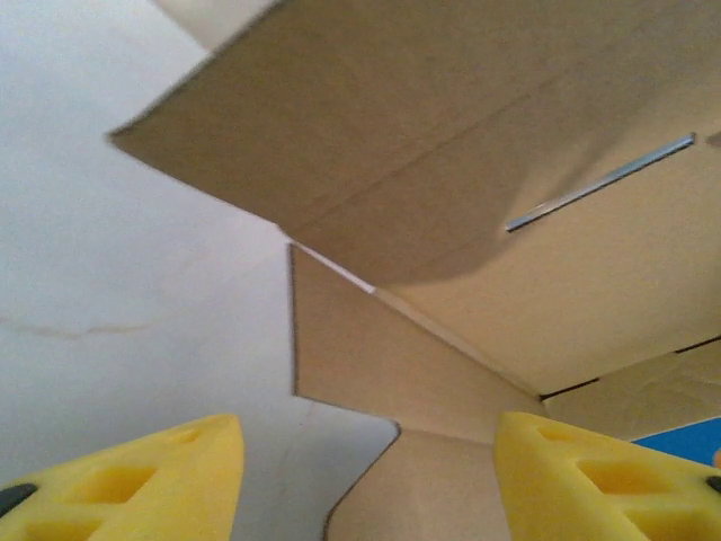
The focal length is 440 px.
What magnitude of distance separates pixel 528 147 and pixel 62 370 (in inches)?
6.79

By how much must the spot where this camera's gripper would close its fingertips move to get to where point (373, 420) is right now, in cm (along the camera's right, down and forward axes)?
(0.8, 8.1, 24.5)

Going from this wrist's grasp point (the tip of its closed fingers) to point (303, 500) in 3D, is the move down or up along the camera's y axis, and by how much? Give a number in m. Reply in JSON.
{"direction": "down", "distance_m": 0.089}

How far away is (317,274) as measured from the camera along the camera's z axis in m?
0.131

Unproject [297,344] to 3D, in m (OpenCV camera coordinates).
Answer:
(-0.016, 0.019, 0.115)

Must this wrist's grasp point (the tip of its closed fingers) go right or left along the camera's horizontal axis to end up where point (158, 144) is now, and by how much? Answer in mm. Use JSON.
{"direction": "left", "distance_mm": 42}

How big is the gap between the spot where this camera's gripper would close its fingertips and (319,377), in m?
0.028

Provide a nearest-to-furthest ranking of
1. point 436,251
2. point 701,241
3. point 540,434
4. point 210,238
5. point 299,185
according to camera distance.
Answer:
point 540,434
point 299,185
point 436,251
point 701,241
point 210,238

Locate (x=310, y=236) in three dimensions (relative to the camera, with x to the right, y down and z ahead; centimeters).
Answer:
(-1.4, -0.9, 12.1)

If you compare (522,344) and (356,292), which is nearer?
(356,292)

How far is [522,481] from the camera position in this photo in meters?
0.079

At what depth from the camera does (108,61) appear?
0.263 m

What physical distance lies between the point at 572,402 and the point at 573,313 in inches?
4.58

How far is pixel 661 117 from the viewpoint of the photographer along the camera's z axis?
0.105m

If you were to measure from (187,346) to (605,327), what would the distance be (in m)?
0.213

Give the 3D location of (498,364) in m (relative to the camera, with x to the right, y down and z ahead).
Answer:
(0.075, 0.052, 0.242)

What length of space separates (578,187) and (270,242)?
0.788ft

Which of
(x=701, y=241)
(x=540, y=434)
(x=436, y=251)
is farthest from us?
(x=701, y=241)

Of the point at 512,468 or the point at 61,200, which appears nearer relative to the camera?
the point at 512,468

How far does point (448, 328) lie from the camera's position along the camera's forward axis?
19.6cm

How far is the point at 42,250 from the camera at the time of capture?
6.86 inches

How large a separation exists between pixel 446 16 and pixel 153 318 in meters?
0.186

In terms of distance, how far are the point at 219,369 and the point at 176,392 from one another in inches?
1.20

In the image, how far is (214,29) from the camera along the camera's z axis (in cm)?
38.1

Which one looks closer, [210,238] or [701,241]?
[701,241]

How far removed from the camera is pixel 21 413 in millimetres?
143

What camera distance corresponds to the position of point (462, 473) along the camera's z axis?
16.8cm
